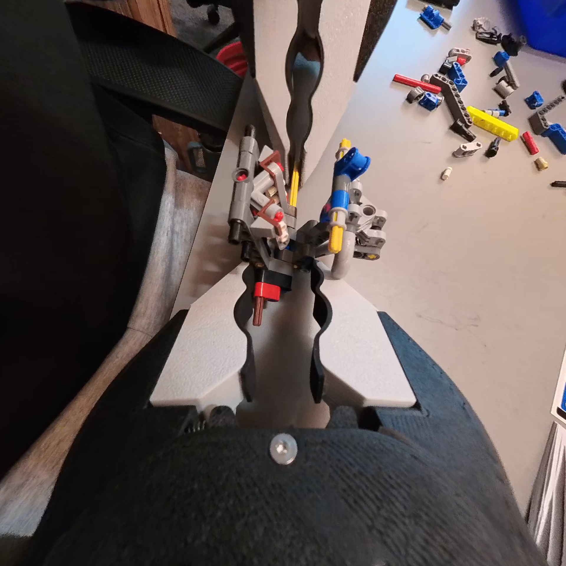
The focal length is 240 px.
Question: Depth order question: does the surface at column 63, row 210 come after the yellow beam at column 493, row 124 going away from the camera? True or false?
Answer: false

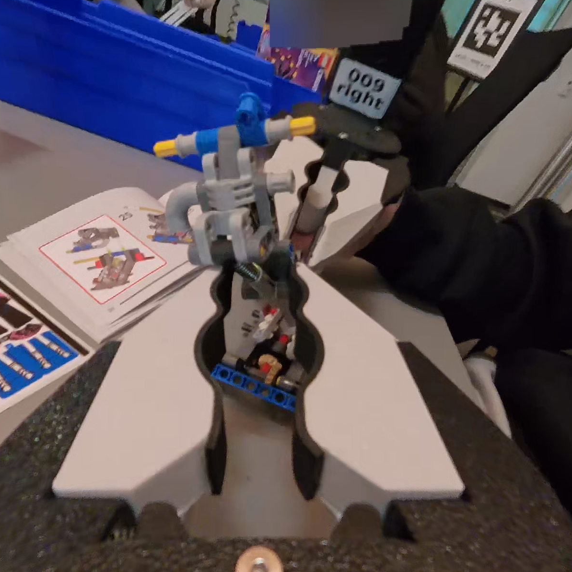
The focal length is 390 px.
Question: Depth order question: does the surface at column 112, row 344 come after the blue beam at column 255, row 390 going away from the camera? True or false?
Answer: false

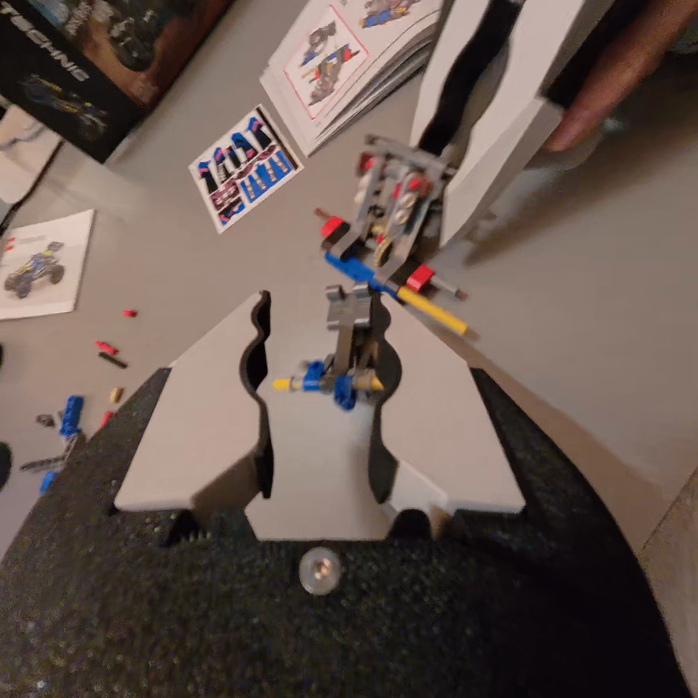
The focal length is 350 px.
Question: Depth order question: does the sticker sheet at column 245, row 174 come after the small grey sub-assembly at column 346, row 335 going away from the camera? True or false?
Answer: true

